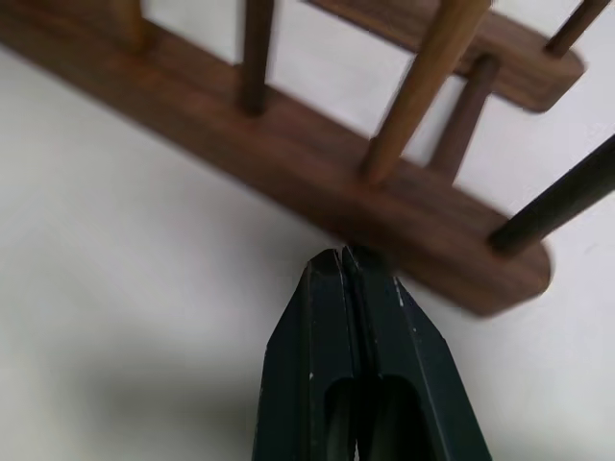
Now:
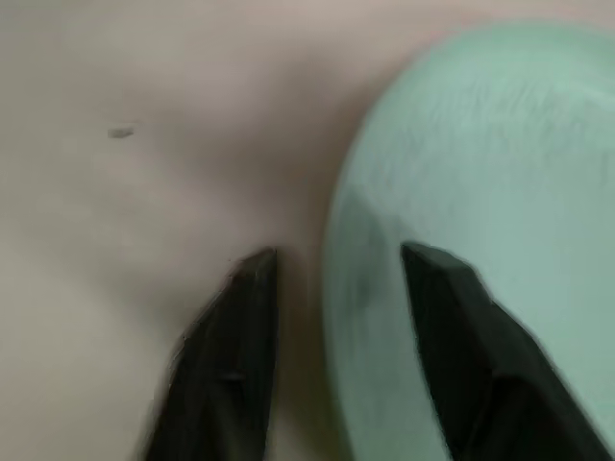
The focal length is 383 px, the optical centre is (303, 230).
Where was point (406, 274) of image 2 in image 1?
on the gripper
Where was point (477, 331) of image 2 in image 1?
on the gripper
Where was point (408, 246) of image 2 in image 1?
on the gripper
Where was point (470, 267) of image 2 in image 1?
on the gripper
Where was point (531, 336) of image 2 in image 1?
on the gripper
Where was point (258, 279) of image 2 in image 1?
on the gripper
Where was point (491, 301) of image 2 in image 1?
on the gripper
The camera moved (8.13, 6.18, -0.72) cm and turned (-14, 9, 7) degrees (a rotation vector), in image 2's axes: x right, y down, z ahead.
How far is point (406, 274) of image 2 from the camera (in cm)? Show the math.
In image 1: it moves with the camera, so can't triangulate
Estimated depth ≈ 8.9 cm
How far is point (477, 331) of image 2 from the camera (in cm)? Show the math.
In image 1: it moves with the camera, so can't triangulate
Estimated depth ≈ 6.4 cm
